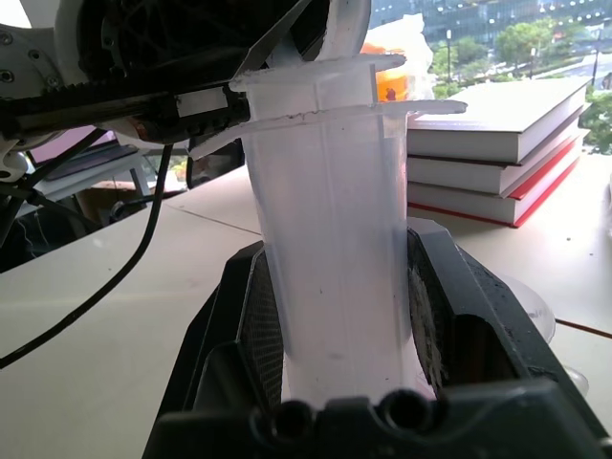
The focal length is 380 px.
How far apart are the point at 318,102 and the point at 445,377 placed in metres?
0.06

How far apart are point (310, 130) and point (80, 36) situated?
95 millimetres

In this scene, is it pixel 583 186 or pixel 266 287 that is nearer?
pixel 266 287

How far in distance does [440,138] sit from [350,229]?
0.37 metres

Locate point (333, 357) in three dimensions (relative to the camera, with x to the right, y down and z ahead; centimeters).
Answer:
(0.8, 3.1, 9.1)

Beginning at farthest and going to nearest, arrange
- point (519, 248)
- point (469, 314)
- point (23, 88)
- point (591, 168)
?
point (591, 168), point (519, 248), point (23, 88), point (469, 314)

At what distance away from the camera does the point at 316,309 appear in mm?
88

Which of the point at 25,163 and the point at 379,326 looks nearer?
the point at 379,326

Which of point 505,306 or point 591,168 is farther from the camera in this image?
point 591,168

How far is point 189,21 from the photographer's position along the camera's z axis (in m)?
0.11

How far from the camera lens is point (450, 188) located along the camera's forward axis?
1.351 ft

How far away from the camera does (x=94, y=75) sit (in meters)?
0.12

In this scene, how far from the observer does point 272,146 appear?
0.252ft

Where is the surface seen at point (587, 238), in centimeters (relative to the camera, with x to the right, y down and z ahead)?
(26.5, 0.9, 34.6)

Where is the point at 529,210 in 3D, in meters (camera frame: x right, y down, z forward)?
(0.242, -0.020, 0.399)

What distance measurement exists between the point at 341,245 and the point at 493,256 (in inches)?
11.95

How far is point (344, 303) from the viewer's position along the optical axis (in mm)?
86

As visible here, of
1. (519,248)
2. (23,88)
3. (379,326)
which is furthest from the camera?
(519,248)

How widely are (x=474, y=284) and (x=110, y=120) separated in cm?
11.1

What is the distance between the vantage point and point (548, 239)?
1.150 ft

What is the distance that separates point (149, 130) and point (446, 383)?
109mm

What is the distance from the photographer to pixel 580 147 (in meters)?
0.49

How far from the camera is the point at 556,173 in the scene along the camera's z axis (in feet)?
1.43
